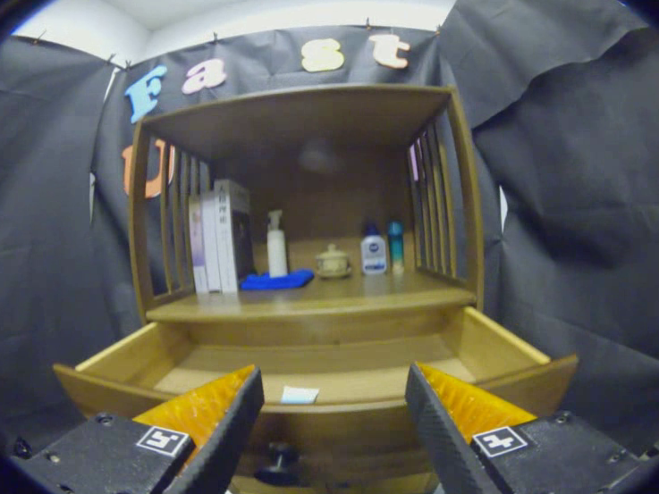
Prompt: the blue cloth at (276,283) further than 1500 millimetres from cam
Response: No.

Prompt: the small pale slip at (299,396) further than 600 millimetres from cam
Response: No.

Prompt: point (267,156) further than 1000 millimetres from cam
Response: No.

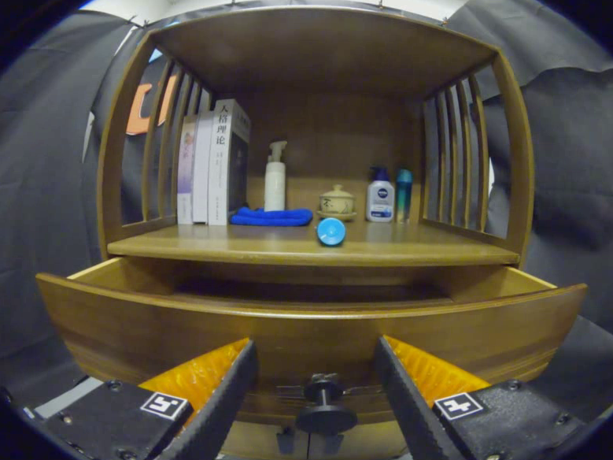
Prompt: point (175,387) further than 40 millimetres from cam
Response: Yes.

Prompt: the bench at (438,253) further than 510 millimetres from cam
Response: No.

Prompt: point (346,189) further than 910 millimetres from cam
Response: No.

